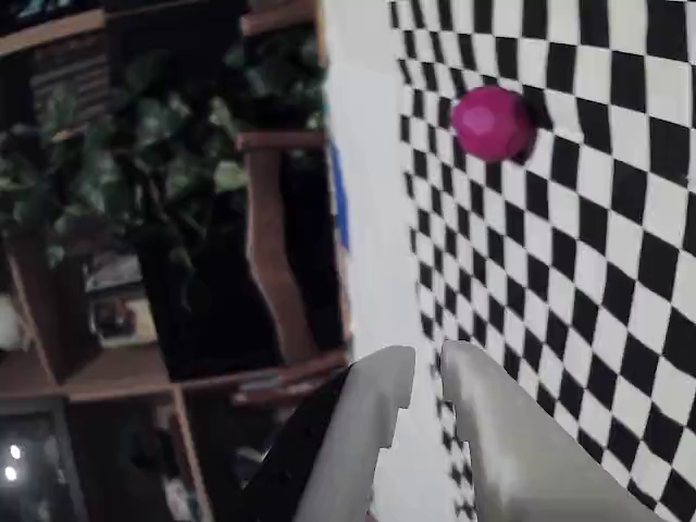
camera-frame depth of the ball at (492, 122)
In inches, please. 9.3
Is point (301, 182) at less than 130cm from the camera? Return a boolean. True
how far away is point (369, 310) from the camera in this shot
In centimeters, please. 59.4
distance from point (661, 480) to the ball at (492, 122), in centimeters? 16.2
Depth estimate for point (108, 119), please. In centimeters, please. 92.6
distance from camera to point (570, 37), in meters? 0.206
